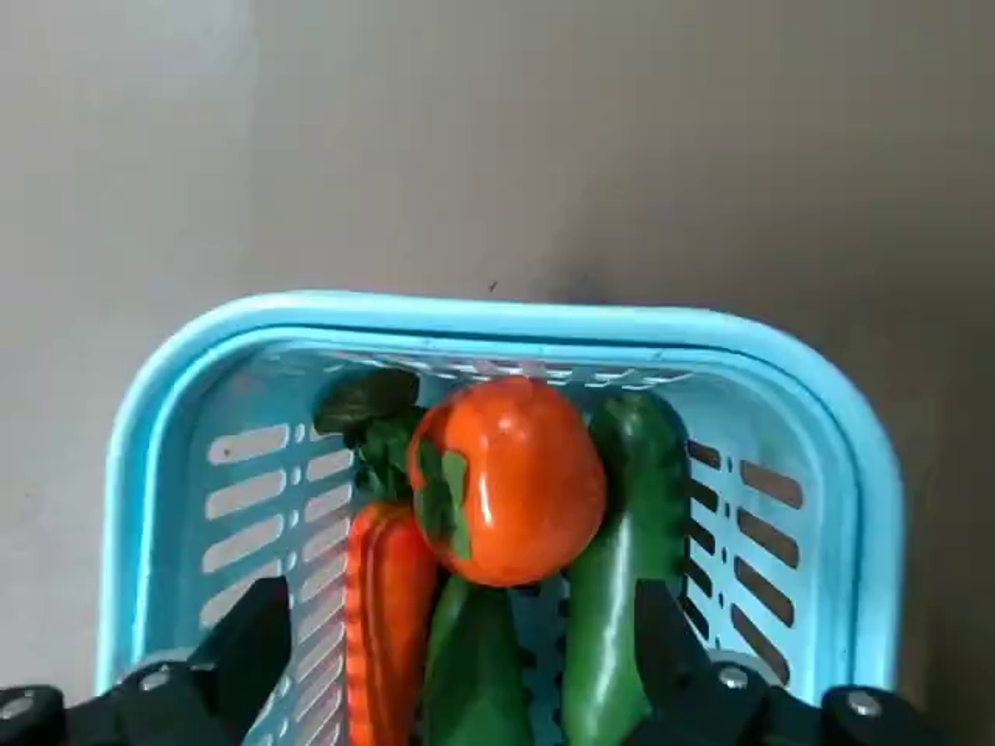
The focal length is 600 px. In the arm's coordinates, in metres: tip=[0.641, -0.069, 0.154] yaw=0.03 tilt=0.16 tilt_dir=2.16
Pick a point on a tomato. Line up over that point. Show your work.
Tomato: pixel (504, 484)
Spot straight below the gripper: (491, 528)
Gap right in the image: about 0.004 m
Gap up in the image: about 0.016 m
Image right, in the arm's axes = (cos(yaw), sin(yaw)) = (cos(0.03), sin(0.03)) = (1.000, 0.030)
Image up, in the arm's axes = (-sin(yaw), cos(yaw)) = (-0.030, 1.000)
Move = gap right * image right + gap up * image up = 0.004 * (1.000, 0.030) + 0.016 * (-0.030, 1.000) = (0.004, 0.016) m
New position = tip + move = (0.641, -0.069) + (0.004, 0.016) = (0.645, -0.053) m
Distance to move = sqrt(0.004^2 + 0.016^2) = 0.016 m
Lined up before the move (within 0.02 m)? 0.016 < 0.02, so yes
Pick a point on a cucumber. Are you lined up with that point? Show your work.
Cucumber: pixel (614, 589)
Spot straight below the gripper: (491, 528)
Gap right in the image: about 0.048 m
Gap up in the image: about -0.036 m
Image right, in the arm's axes = (cos(yaw), sin(yaw)) = (cos(0.03), sin(0.03)) = (1.000, 0.030)
Image up, in the arm's axes = (-sin(yaw), cos(yaw)) = (-0.030, 1.000)
Move = gap right * image right + gap up * image up = 0.048 * (1.000, 0.030) + (-0.036) * (-0.030, 1.000) = (0.049, -0.035) m
New position = tip + move = (0.641, -0.069) + (0.049, -0.035) = (0.690, -0.104) m
Distance to move = sqrt(0.049^2 + (-0.035)^2) = 0.060 m
Lined up (within 0.02 m)? 0.060 >= 0.02, so no
